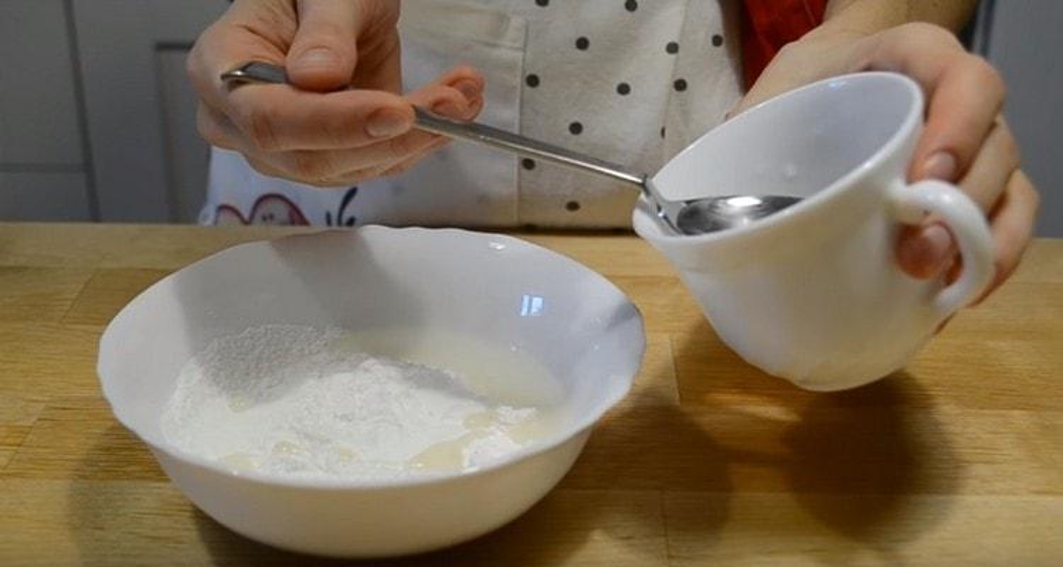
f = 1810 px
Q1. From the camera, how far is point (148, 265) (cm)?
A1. 70.7 centimetres.

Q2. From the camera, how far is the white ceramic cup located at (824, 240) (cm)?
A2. 50.0 centimetres.

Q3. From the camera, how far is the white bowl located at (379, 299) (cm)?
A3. 63.6 centimetres.

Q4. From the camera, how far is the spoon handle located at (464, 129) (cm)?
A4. 59.0 centimetres.

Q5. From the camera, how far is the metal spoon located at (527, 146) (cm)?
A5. 58.6 centimetres.

